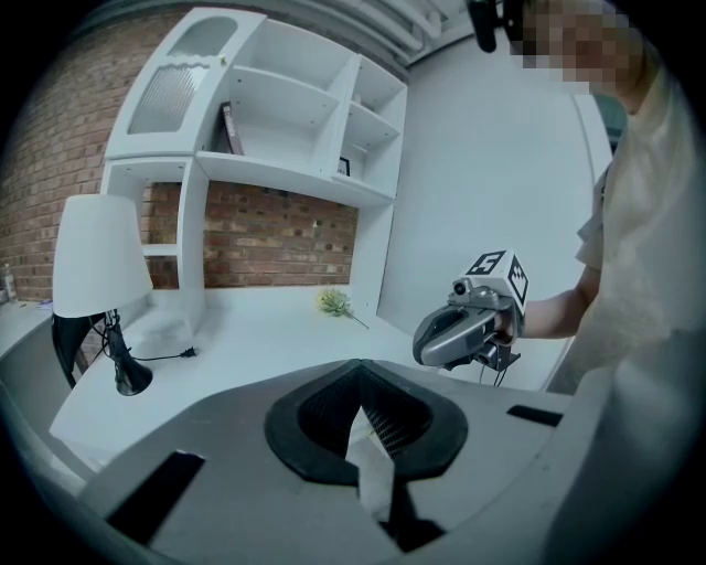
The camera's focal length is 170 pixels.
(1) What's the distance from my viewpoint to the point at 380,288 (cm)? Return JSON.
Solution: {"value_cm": 74.0}
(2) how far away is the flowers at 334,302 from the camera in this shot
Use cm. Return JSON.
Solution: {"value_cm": 68.7}
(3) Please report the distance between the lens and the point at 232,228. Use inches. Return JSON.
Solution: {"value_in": 23.7}
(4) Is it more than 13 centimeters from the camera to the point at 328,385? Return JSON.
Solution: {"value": false}
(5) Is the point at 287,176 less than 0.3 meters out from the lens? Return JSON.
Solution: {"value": false}
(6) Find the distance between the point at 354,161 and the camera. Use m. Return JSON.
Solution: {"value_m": 0.746}
